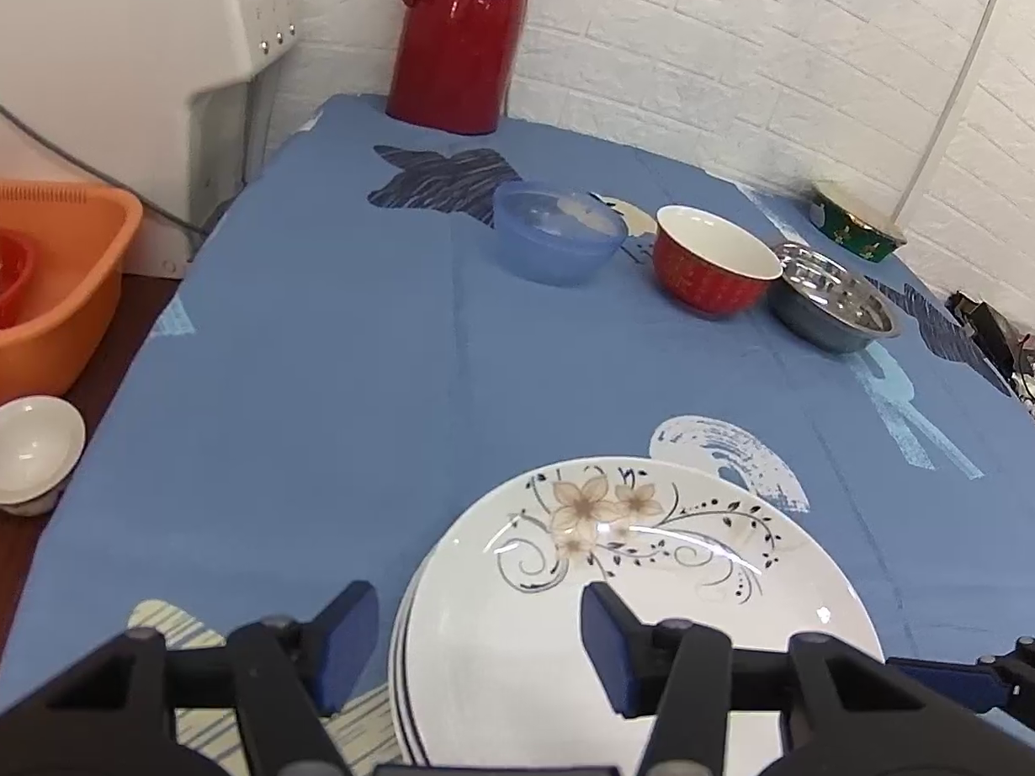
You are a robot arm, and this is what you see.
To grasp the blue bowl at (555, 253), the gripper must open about 0.09 metres.
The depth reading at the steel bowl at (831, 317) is 0.43 metres.
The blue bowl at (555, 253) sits 0.41 metres from the camera.
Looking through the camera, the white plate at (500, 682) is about 0.20 metres away.
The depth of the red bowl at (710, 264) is 0.41 metres.
